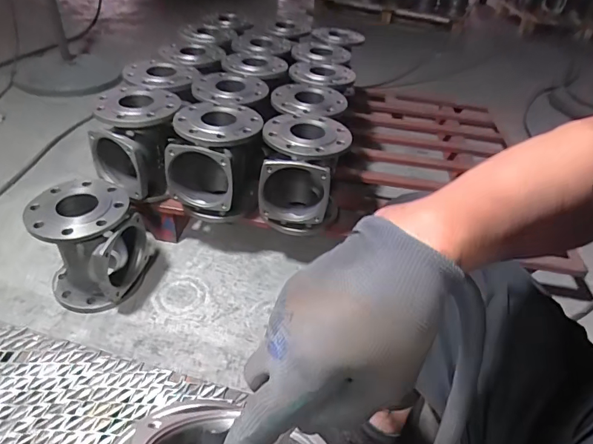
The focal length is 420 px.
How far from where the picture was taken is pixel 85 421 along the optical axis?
1.816ft

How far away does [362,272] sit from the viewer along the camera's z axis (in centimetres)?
23.3

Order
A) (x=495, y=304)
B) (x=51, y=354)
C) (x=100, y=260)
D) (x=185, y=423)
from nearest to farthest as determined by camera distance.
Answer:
(x=185, y=423), (x=495, y=304), (x=51, y=354), (x=100, y=260)

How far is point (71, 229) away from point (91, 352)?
27.1 cm

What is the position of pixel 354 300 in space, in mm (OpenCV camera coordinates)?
(31, 42, 222)

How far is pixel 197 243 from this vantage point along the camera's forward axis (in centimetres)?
112.5

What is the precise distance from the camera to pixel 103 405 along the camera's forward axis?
0.57 m

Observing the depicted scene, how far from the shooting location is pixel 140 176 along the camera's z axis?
3.160ft

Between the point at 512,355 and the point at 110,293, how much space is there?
76.8 cm

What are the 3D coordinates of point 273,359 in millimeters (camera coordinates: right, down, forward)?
(-13, 76, 231)

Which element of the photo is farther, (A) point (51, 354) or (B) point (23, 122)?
(B) point (23, 122)

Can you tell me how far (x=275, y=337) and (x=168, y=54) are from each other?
47.41 inches

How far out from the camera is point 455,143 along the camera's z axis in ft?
5.30

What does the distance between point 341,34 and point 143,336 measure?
4.369 ft

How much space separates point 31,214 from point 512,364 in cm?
85.4

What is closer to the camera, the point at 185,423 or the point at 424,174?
the point at 185,423

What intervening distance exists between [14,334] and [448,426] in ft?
2.04

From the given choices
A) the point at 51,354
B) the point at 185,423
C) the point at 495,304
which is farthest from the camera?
the point at 51,354

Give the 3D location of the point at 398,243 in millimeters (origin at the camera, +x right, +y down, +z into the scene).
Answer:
(57, 12, 234)

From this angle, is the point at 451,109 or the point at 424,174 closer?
the point at 424,174

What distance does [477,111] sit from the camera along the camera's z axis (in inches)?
73.69

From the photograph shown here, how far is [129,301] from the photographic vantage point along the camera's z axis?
955 mm

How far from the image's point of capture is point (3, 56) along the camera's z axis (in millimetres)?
1737
